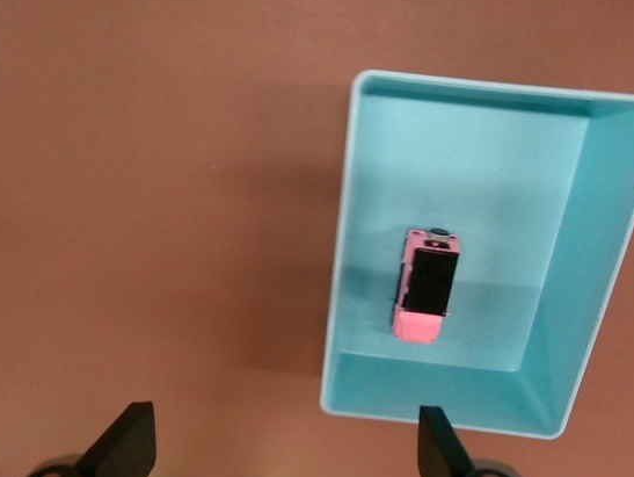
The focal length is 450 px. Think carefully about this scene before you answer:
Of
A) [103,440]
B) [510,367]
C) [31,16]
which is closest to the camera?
[103,440]

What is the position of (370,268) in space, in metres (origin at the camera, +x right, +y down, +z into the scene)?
(0.059, 0.034, 0.497)

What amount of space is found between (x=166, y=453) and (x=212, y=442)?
71 millimetres

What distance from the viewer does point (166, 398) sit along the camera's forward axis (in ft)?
1.890

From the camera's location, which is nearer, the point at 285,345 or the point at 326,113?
the point at 326,113

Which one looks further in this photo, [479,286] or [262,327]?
[262,327]

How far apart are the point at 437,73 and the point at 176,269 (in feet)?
1.143

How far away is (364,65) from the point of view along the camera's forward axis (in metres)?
0.434

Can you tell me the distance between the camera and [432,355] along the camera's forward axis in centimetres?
52.4

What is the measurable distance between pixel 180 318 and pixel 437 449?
463 mm

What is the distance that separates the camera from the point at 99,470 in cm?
11.1

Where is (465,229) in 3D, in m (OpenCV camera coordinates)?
(0.157, -0.010, 0.474)

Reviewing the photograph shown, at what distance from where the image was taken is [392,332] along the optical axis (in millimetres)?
519

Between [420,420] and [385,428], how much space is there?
465mm

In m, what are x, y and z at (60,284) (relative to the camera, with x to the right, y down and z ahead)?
(-0.307, 0.056, 0.536)

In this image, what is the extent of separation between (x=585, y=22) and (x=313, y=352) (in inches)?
17.11

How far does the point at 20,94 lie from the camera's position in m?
0.469

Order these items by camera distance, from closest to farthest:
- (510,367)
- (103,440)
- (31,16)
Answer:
1. (103,440)
2. (31,16)
3. (510,367)

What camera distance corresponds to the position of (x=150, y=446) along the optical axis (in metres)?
0.147

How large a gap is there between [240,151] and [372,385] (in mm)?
287

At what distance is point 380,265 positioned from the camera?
0.494 m

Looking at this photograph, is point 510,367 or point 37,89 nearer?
point 37,89

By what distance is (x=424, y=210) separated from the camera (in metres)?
0.472
